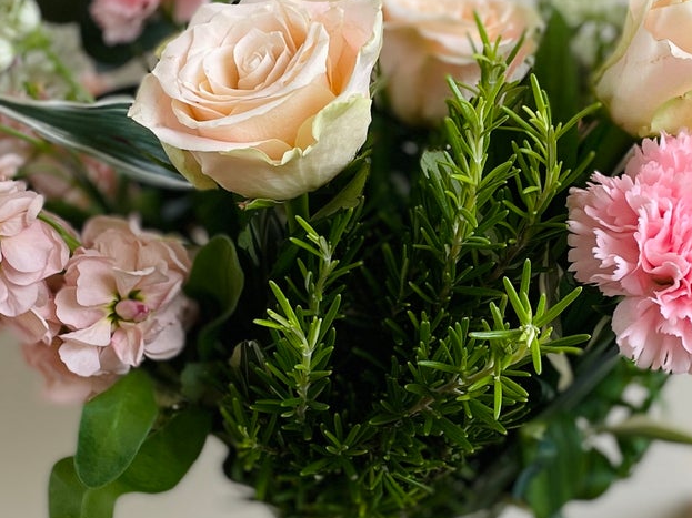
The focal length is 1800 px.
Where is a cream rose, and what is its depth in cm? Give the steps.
Pixel: (268, 87)
Edges: (171, 160), (378, 0)
Apparent span = sqrt((378 - 171)**2 + (160 - 0)**2) = 262 px
Physical span ~ 6.6 cm
Distance from the camera = focal length * physical span / apparent span = 1800 * 6.6 / 262 = 45.3 cm
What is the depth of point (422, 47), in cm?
51.4
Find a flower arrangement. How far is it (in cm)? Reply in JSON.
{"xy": [368, 216], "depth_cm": 51.2}
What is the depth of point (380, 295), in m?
0.507
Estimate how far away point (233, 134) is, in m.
0.449
